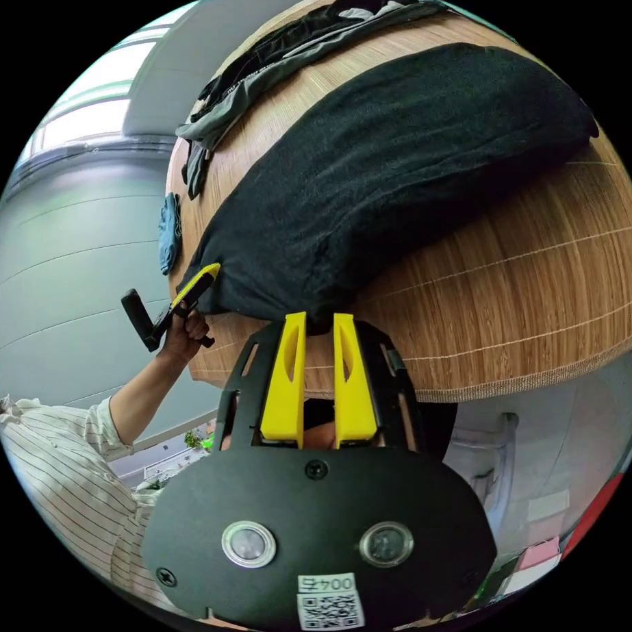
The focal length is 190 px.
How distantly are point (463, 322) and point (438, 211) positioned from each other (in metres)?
0.102

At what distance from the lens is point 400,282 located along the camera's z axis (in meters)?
0.182

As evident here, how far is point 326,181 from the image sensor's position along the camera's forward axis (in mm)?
180

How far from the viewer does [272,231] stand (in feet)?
0.823

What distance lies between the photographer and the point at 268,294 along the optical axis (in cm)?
27.1

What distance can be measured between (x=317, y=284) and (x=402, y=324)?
3.96 inches

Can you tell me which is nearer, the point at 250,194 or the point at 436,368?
the point at 436,368

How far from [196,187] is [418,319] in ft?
2.393

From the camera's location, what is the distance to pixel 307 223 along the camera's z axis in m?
0.211

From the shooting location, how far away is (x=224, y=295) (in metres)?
0.366

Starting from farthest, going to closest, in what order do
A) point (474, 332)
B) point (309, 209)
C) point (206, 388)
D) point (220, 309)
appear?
point (206, 388) > point (220, 309) > point (309, 209) > point (474, 332)

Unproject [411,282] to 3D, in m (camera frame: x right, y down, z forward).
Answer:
(0.095, -0.034, 0.175)

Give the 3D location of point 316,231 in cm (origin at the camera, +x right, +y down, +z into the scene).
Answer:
(0.0, -9.4, 20.3)

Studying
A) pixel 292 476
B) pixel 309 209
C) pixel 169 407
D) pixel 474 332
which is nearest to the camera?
pixel 292 476

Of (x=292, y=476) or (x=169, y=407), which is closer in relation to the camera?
(x=292, y=476)

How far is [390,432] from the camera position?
57mm

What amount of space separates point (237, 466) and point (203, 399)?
2.131 m

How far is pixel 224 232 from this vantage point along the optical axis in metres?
0.345

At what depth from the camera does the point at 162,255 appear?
81.8 centimetres

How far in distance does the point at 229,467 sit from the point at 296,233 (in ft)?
0.766

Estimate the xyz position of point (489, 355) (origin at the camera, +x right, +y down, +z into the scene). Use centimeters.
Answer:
(16.2, 3.5, 13.1)

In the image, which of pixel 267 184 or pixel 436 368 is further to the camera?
pixel 267 184

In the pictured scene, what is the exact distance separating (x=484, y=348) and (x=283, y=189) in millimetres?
296
